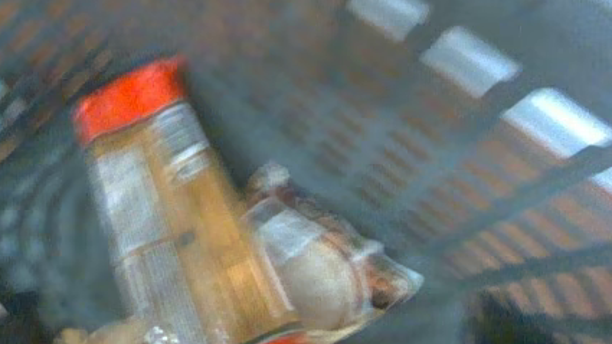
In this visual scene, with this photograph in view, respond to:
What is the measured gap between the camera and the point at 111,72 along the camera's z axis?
0.38 m

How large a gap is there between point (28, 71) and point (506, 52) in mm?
311

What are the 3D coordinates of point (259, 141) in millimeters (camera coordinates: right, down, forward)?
(-38, -25, 379)

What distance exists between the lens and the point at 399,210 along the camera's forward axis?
325 millimetres

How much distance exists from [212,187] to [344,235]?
10.0 centimetres

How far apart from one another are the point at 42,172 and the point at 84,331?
0.13 meters

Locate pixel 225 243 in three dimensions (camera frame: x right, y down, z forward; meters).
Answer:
(-0.050, 0.044, 0.285)

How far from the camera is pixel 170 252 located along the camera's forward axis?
0.918 ft

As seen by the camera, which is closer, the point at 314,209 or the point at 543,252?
the point at 543,252

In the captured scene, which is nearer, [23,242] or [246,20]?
[246,20]

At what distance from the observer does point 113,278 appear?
13.56 inches

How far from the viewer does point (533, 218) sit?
22.6 cm

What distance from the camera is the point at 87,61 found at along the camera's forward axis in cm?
35.3

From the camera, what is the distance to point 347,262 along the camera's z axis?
32.1 centimetres

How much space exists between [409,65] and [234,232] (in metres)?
0.15

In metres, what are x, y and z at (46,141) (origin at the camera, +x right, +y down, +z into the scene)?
(-0.215, -0.025, 0.369)

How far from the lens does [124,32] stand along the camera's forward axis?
1.175 ft

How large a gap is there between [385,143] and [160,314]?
160 mm

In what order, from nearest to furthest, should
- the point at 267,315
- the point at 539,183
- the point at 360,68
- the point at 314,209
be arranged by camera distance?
the point at 539,183
the point at 360,68
the point at 267,315
the point at 314,209

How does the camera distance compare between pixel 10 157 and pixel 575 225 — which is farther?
pixel 10 157

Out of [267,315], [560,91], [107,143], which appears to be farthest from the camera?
[107,143]

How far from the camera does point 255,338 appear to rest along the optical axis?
25.4 centimetres

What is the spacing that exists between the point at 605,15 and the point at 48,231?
0.37 meters
